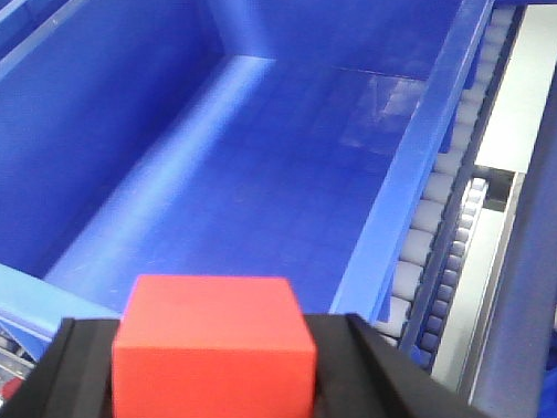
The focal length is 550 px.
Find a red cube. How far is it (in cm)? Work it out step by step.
Pixel: (213, 366)
Edge pixels: (113, 381), (314, 381)
Span in the image = 314 - 113 = 201 px
Actual span ≈ 3.3 cm
Distance from the camera = focal length · actual span / span in the image = 550 · 3.3 / 201 = 9.0 cm
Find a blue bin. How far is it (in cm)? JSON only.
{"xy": [221, 116], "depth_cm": 62.1}
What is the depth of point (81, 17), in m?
0.501
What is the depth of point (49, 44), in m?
0.478
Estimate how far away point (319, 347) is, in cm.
9.9
